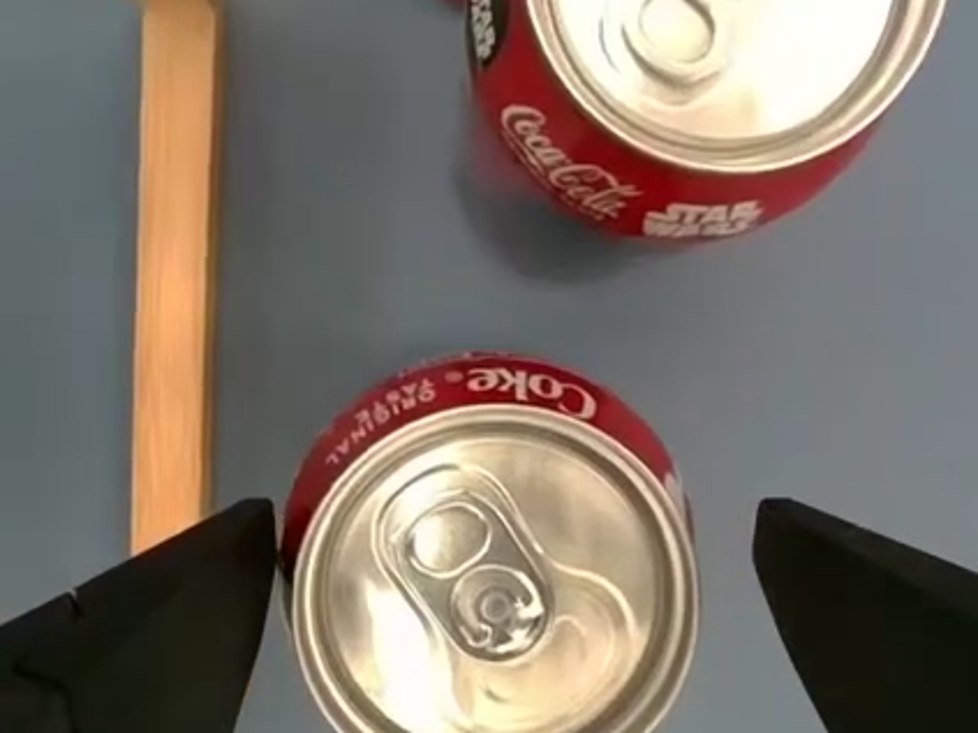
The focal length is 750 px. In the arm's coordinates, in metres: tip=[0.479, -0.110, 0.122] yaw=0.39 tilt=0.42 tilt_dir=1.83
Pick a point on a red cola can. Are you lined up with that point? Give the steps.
Red cola can: pixel (489, 590)
Where the gripper would land: (517, 534)
Offset right in the picture ~ -0.005 m
Offset up in the picture ~ -0.005 m
Picture right, in the arm's axes = (cos(yaw), sin(yaw)) = (cos(0.39), sin(0.39)) = (0.925, 0.380)
Picture up, in the arm's axes = (-sin(yaw), cos(yaw)) = (-0.380, 0.925)
Move = offset right * picture right + offset up * picture up = -0.005 * (0.925, 0.380) + (-0.005) * (-0.380, 0.925) = (-0.003, -0.007) m
Target = tip + move = (0.479, -0.110) + (-0.003, -0.007) = (0.476, -0.117) m
Length of the move = sqrt((-0.003)**2 + (-0.007)**2) = 0.008 m
Lined up (within 0.02 m)? 0.008 < 0.02, so yes
